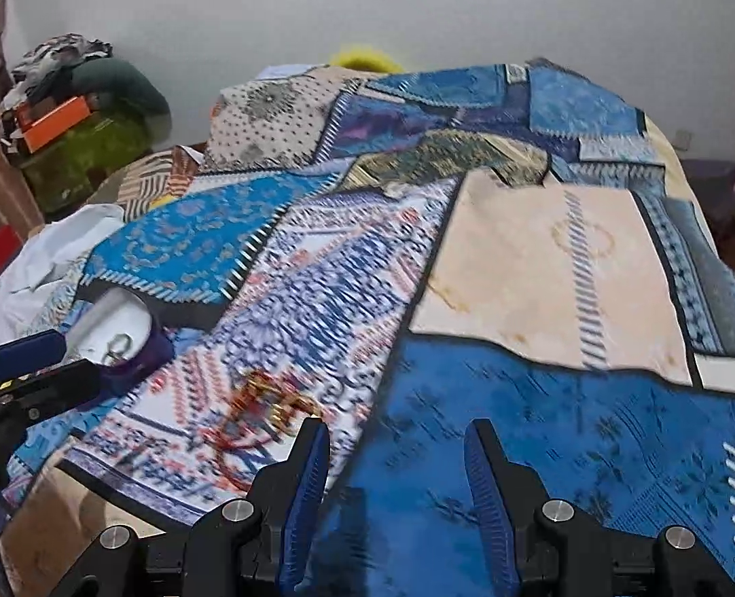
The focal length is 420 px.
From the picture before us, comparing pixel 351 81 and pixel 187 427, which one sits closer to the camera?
pixel 187 427

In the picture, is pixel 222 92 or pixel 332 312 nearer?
pixel 332 312

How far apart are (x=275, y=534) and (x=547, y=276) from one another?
246mm

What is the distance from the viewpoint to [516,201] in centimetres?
33.5

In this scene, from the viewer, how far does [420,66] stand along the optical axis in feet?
4.368

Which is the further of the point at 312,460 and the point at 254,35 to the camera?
the point at 254,35

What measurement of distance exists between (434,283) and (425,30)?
4.443ft

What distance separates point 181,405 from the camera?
8.09 inches

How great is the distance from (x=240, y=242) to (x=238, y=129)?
388 millimetres

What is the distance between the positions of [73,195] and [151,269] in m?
1.473

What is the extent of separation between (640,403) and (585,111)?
1.981 ft

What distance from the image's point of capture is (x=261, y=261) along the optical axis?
0.347 meters

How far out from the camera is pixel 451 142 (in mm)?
496

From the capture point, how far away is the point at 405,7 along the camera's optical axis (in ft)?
3.875

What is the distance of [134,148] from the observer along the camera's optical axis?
155.5 centimetres

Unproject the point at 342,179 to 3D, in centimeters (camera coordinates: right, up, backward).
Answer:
(-3.0, 14.2, -48.9)

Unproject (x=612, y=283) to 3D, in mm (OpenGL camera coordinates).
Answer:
(163, 12, -247)

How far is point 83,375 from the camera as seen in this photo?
14.6cm

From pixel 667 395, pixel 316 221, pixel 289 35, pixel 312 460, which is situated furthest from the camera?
pixel 289 35

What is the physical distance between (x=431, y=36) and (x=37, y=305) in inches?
54.66

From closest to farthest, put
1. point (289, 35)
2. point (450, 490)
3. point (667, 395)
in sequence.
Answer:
point (450, 490) → point (667, 395) → point (289, 35)

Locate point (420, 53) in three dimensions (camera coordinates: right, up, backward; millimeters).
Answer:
(173, 869, -1298)

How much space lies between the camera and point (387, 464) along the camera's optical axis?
153 millimetres
